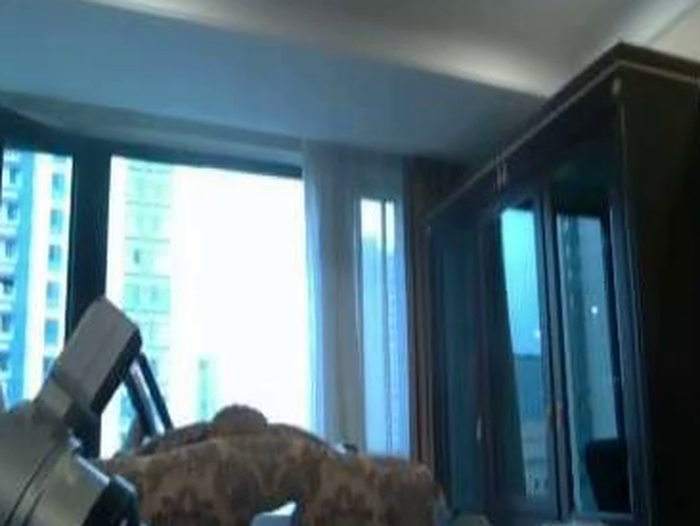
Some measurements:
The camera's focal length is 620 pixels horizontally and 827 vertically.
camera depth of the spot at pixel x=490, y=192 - 3.11 m
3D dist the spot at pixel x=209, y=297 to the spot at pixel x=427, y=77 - 1.49 m
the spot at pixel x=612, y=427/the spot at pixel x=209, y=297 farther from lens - the spot at pixel x=209, y=297
